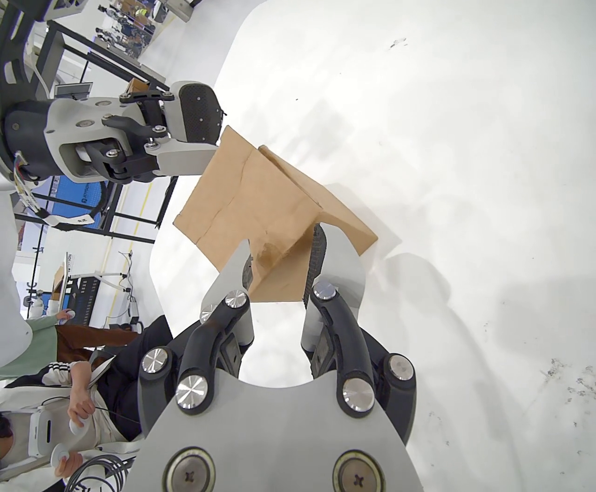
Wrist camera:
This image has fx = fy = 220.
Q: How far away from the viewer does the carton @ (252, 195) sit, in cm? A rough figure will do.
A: 14 centimeters
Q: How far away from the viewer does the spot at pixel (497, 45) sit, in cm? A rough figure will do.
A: 13 centimeters
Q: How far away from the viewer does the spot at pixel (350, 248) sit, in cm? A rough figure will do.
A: 10 centimeters
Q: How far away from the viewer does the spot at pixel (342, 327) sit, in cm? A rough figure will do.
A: 7 centimeters
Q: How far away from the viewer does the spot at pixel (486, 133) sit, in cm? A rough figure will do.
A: 13 centimeters
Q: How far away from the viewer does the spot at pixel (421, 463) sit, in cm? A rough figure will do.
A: 12 centimeters
